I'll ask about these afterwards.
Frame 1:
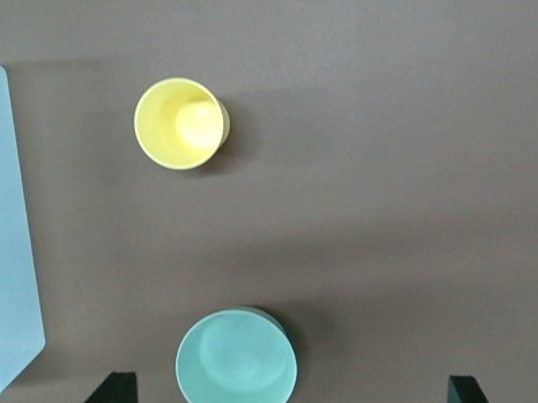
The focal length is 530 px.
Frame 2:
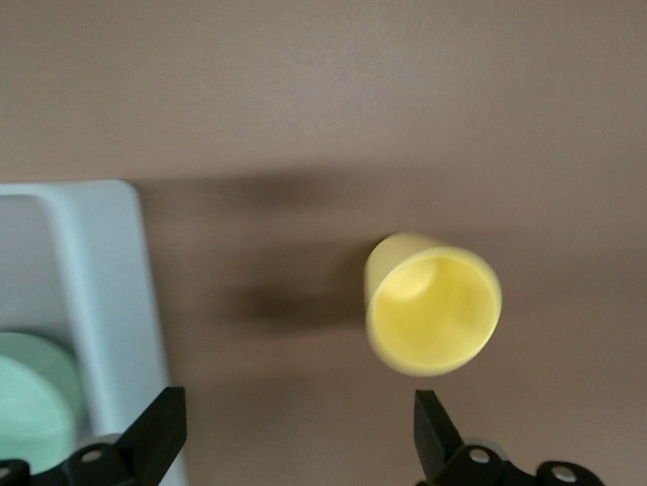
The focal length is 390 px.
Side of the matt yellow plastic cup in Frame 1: left.
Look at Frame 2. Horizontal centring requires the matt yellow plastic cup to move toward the left.
